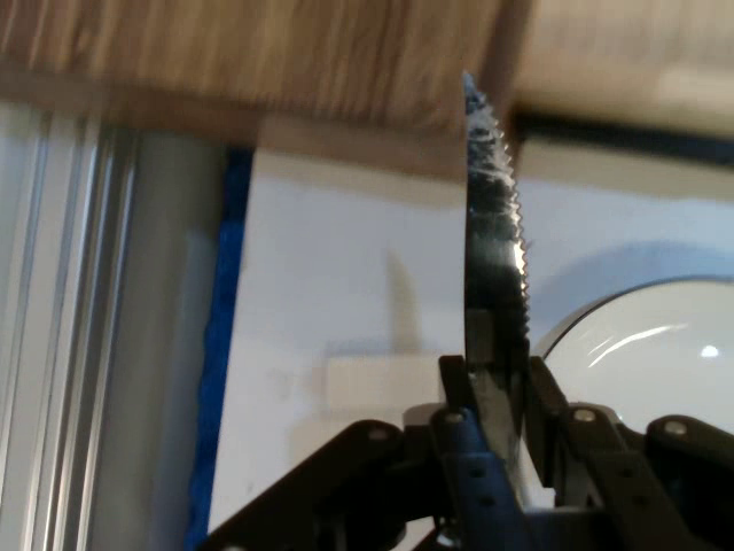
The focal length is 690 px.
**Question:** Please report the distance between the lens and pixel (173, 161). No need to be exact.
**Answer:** Maybe 70 centimetres.

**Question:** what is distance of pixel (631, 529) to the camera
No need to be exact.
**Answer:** About 9 centimetres from the camera.

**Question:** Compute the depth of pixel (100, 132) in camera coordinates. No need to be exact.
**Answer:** Looks like 52 centimetres.

